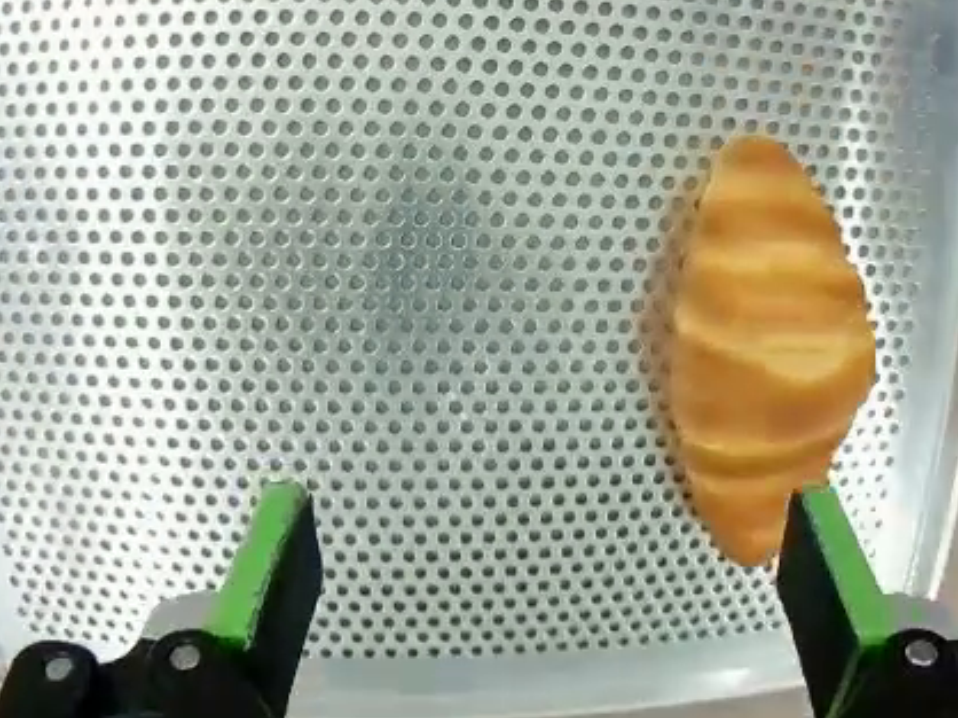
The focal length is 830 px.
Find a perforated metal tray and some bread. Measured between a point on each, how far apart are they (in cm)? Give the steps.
Perforated metal tray: pixel (299, 152), depth ≈ 25.1 cm
Bread: pixel (771, 363), depth ≈ 23.6 cm
Difference in the image plane ≈ 15.7 cm
Depth difference = 25.1 − 23.6 = 1.5 cm
Total distance = √(difference in the image plane² + depth difference²) = √(15.7² + 1.5²) = 15.8 cm
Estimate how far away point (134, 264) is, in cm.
24.8
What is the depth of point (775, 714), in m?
0.32
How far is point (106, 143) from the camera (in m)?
0.24
